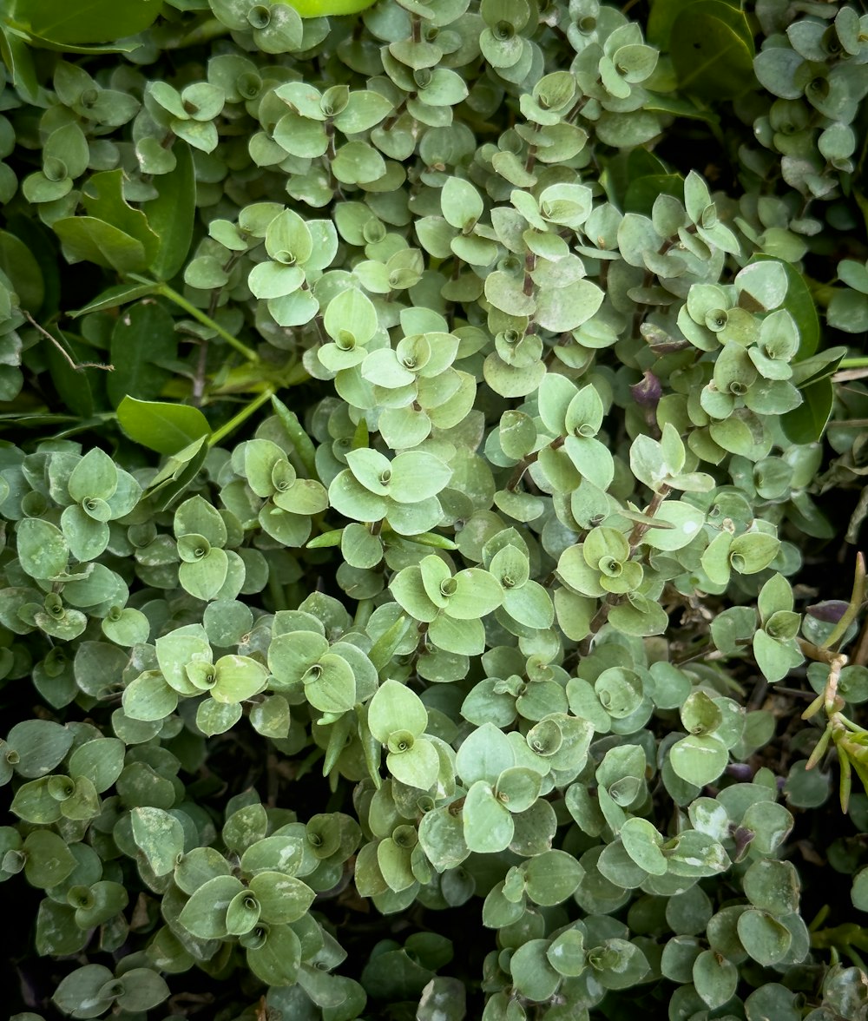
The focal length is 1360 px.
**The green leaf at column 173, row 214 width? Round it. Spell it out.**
one centimetre

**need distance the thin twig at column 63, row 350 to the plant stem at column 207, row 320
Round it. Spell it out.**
three centimetres

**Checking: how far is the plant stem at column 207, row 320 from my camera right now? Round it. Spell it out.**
twenty-eight centimetres

